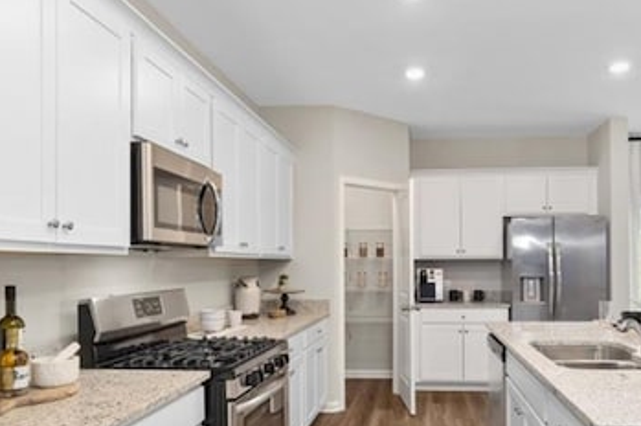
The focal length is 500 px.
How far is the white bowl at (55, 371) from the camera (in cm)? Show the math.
Edges: (31, 372), (80, 371)
Physical span ~ 16.1 cm
Span in pixels = sqrt((80 - 31)**2 + (372 - 371)**2) = 49 px
Distance from the camera = focal length * physical span / span in pixels = 500 * 16.1 / 49 = 164.3 cm
